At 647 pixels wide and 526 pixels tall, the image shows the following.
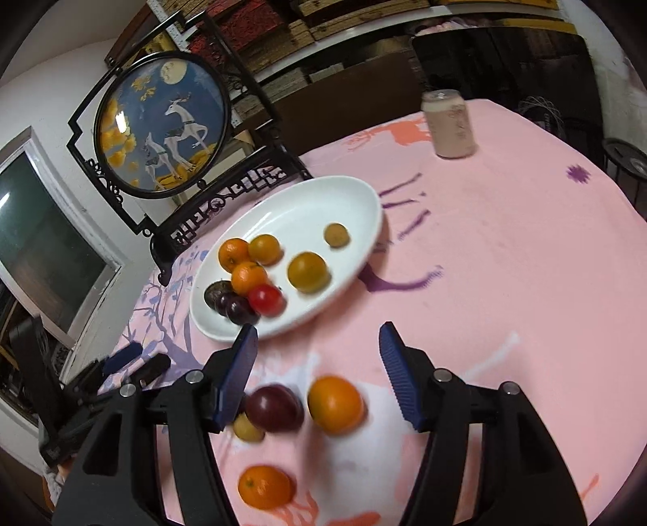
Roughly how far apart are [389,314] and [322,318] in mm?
60

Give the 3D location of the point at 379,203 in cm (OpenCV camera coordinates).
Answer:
(5.8, -6.0, 23.5)

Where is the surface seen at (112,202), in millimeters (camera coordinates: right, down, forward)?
(-463, -137, 397)

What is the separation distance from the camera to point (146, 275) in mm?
1177

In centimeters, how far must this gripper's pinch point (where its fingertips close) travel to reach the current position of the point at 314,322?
9.0

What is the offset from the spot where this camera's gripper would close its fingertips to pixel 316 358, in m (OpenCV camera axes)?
(-0.004, 0.040, 0.063)

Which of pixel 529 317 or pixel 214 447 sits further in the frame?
pixel 214 447

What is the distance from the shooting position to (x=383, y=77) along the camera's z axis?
79.4 centimetres

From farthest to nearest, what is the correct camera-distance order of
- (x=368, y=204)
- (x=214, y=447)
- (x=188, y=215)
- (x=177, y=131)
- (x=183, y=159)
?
(x=188, y=215) → (x=183, y=159) → (x=177, y=131) → (x=368, y=204) → (x=214, y=447)

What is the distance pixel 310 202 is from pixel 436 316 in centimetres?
24.4

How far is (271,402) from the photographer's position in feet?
0.479

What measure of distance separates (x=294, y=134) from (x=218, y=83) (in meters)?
0.767

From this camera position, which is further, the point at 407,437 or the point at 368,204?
the point at 368,204

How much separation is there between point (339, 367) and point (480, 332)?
0.107 m

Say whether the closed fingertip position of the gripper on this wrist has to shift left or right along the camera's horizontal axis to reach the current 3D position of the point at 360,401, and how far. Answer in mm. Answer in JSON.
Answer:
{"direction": "right", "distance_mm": 24}

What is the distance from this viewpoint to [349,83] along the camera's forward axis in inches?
33.29

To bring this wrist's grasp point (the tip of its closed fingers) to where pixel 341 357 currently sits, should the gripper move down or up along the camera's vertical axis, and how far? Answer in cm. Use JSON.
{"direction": "down", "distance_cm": 3.6}

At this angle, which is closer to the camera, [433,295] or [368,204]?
[433,295]

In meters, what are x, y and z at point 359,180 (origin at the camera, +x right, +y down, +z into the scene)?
(0.047, -0.100, 0.283)

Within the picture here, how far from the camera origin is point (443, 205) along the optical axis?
0.237 metres

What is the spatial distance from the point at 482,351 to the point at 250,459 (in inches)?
7.49

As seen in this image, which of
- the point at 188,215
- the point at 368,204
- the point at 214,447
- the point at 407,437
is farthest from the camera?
the point at 188,215

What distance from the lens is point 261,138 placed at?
42.6 centimetres

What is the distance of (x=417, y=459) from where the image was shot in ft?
0.347

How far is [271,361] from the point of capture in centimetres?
20.9

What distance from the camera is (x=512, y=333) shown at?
0.409ft

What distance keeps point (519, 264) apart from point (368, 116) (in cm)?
101.3
